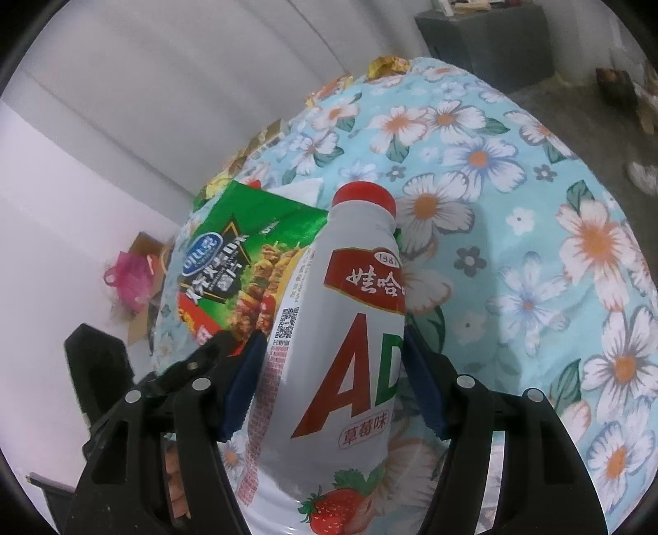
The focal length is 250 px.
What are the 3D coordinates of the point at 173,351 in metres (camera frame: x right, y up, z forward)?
(-0.212, -0.106, 0.272)

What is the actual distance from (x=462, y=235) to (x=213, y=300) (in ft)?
0.64

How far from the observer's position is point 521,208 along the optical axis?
4.70 inches

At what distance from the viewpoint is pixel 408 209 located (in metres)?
0.17

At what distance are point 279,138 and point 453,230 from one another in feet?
0.98

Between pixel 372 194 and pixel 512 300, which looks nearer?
pixel 512 300

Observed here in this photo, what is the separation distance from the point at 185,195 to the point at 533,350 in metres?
1.32

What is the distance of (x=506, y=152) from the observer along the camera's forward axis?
0.452 feet

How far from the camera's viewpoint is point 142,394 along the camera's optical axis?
0.06 m

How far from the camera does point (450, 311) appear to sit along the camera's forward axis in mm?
123

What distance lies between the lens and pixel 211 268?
0.21 meters

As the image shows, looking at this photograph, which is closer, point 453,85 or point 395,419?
point 395,419

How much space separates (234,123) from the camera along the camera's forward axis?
83.4 centimetres

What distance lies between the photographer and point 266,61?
2.151 feet

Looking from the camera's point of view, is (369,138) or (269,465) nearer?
(269,465)

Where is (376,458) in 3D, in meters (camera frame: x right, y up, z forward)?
(0.015, -0.071, 0.076)

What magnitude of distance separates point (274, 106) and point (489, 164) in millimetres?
935

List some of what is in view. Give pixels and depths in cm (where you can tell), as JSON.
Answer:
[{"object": "grey cabinet", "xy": [481, 37]}, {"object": "pink bag", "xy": [127, 280], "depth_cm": 83.0}, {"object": "chip bag", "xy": [230, 280], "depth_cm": 19.8}, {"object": "white drink bottle", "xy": [341, 329], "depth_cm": 9.1}]
